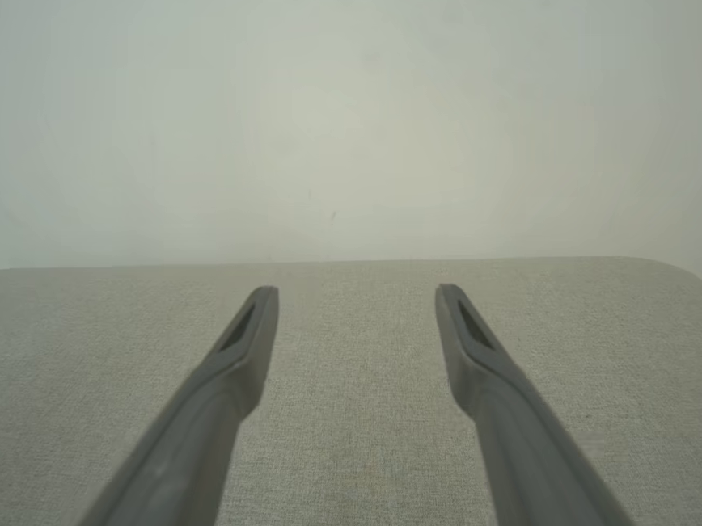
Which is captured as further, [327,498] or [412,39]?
[412,39]

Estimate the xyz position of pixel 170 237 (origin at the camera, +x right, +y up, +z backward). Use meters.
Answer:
(-0.303, 0.044, -0.675)

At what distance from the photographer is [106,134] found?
1.986 feet

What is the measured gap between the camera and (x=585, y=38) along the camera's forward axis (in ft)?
1.548

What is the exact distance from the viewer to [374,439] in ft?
0.840

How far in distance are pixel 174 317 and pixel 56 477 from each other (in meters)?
0.164

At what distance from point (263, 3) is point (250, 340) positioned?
0.549 metres

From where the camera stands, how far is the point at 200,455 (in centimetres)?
6.7

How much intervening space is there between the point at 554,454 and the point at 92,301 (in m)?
0.484

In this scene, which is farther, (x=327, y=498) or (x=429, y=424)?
(x=429, y=424)

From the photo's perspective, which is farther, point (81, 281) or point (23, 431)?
point (81, 281)

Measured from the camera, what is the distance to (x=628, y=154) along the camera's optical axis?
52.6cm

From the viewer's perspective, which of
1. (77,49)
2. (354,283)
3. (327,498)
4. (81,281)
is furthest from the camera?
(77,49)

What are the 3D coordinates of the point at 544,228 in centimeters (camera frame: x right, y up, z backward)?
(29.7, 5.3, -59.1)

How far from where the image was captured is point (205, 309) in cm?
40.2

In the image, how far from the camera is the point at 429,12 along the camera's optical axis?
483 mm

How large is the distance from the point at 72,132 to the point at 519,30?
0.662 m

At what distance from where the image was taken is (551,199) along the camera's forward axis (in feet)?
1.869

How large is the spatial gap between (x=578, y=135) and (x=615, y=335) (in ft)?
1.056

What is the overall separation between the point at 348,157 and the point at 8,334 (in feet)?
1.447

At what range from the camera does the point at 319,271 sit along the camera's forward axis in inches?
18.40

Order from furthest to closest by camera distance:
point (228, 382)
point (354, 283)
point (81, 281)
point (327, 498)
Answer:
1. point (81, 281)
2. point (354, 283)
3. point (327, 498)
4. point (228, 382)

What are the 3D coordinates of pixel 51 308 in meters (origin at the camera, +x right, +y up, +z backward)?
(-0.319, -0.048, -0.429)
